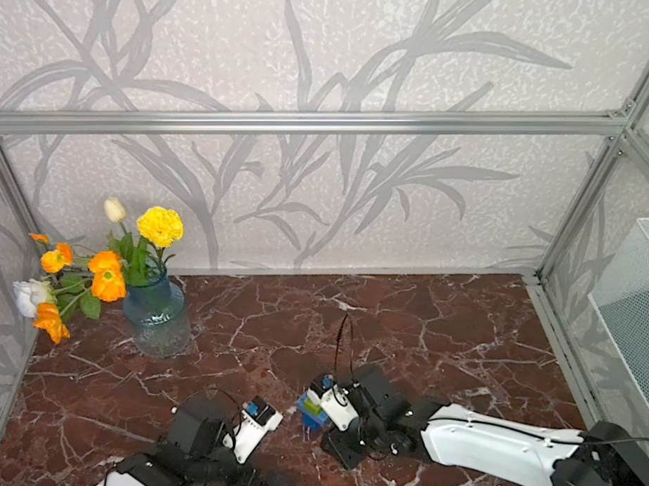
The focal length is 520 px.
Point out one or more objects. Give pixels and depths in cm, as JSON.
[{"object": "blue glass vase", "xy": [158, 320], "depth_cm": 99.4}, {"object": "artificial flower bouquet", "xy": [140, 257], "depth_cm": 98.3}, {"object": "aluminium frame crossbar", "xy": [572, 123], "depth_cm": 95.4}]
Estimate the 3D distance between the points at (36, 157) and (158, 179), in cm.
23.8
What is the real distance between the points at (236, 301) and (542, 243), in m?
0.73
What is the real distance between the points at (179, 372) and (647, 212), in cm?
94.0
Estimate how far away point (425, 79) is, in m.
0.92
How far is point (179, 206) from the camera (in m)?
1.13
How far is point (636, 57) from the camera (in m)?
0.89
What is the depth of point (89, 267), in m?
0.71
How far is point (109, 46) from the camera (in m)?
0.88
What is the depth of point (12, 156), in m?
1.02
